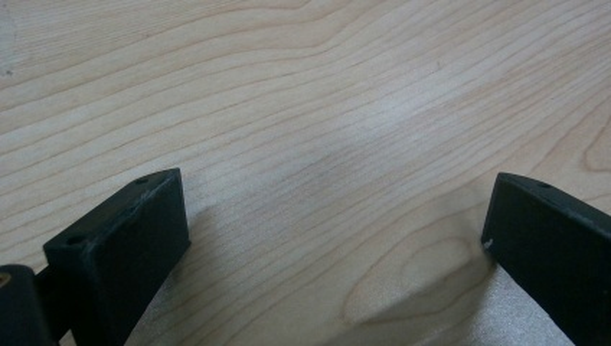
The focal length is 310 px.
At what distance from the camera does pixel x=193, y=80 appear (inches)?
4.9 inches.
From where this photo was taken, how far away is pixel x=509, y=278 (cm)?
Roughly 9.2 centimetres.
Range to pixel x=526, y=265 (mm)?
Somewhere near 74 millimetres.
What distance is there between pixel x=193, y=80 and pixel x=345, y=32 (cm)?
Approximately 6.7 centimetres.
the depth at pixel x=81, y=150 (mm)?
Maybe 110 millimetres.
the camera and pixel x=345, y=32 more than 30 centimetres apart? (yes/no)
no
